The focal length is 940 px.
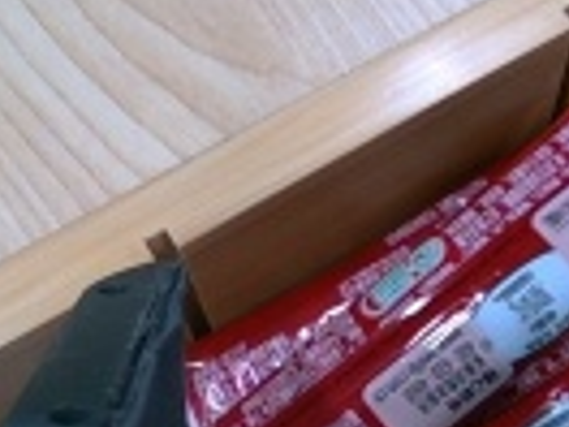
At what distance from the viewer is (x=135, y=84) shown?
0.233 m

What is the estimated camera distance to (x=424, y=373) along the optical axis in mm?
119

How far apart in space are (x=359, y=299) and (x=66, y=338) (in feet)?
0.173

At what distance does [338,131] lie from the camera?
0.429 ft

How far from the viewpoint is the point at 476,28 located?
5.41 inches

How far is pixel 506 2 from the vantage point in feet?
0.457

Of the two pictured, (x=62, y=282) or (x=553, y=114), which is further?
(x=553, y=114)

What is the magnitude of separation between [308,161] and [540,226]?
3.2 cm

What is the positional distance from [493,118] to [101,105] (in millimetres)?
117

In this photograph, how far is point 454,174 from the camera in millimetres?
147

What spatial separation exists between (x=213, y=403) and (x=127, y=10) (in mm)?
142

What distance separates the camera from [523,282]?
11.8 centimetres

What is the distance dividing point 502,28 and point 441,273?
0.039 m

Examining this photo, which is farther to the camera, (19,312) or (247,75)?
(247,75)

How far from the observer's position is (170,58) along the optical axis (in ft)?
0.773

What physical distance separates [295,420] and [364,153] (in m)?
0.038

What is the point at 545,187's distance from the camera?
0.120 meters

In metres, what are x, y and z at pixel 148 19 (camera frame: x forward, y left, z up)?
(0.242, 0.034, 0.049)

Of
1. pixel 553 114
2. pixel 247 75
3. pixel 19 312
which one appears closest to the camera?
pixel 19 312

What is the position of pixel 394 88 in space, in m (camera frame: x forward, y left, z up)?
(0.134, -0.016, 0.018)

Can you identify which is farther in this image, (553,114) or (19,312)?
(553,114)

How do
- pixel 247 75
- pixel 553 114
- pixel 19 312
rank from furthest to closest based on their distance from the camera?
pixel 247 75
pixel 553 114
pixel 19 312

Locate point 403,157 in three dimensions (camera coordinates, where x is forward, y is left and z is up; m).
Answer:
(0.136, -0.017, 0.008)
